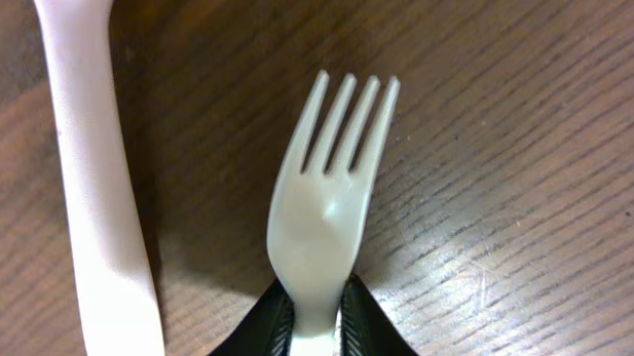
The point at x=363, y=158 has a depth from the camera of 8.2cm.
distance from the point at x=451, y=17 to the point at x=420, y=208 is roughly 4.6cm
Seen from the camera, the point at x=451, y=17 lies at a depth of 7.3cm.
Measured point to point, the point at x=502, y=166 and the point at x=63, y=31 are 10.5cm apart.
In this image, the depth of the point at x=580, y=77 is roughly 7.6cm.
